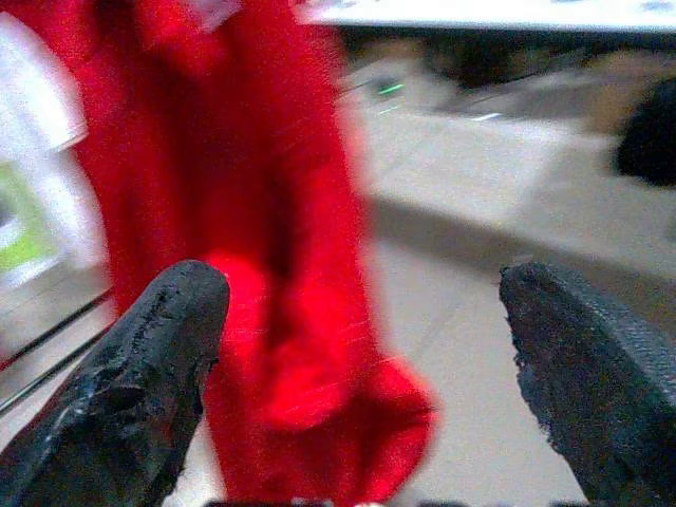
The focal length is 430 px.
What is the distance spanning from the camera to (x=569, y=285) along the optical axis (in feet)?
0.262

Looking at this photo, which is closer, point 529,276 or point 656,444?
point 656,444

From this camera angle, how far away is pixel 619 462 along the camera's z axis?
6.3 centimetres

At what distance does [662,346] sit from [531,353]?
0.027m

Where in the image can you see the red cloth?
[265, 211]

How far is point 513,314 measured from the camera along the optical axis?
9.8 cm

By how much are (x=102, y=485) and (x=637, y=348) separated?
0.264 ft

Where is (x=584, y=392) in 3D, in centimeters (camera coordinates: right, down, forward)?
(4.2, 2.4, 7.1)

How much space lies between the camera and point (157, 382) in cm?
6.5

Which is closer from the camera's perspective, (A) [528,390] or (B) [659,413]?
(B) [659,413]

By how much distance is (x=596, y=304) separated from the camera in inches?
2.86

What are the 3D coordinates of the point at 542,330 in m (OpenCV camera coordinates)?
(0.041, 0.016, 0.084)

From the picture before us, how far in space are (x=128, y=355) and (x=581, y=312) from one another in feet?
0.247

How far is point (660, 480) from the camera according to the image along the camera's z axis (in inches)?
2.23

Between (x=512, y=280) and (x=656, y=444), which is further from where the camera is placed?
(x=512, y=280)

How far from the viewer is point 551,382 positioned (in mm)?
81

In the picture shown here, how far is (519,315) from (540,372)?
0.047ft

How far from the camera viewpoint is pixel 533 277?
89mm
